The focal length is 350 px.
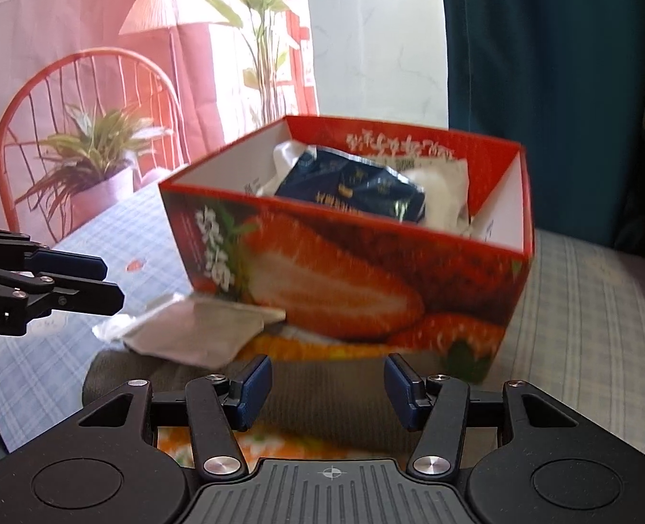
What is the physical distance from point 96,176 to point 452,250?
62.8cm

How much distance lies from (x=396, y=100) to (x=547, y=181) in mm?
1652

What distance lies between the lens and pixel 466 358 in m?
0.243

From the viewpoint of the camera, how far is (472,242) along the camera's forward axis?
0.190 meters

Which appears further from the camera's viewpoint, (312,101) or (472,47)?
(312,101)

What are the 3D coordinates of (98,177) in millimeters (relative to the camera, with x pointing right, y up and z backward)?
(-417, 163, -558)

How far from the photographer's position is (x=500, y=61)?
368mm

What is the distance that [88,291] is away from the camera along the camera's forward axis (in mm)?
162

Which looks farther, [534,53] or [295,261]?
[534,53]

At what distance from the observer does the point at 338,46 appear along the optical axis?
173.8 cm

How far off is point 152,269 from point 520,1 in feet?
1.893

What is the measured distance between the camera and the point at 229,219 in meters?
0.275

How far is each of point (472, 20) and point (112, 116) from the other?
61.0cm

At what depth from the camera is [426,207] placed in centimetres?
34.3

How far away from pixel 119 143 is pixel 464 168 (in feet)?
1.953

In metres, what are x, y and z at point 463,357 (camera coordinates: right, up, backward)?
(0.104, -0.070, -0.243)

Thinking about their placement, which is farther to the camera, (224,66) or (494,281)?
(224,66)

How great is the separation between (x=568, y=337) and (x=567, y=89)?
0.304 metres

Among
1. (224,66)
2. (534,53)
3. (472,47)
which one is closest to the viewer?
(534,53)

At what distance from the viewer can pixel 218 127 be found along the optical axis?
783 mm

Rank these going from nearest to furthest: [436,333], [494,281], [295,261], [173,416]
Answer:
[173,416]
[494,281]
[436,333]
[295,261]

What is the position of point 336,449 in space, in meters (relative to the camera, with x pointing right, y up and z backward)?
(0.008, -0.114, -0.196)

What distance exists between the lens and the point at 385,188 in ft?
1.037
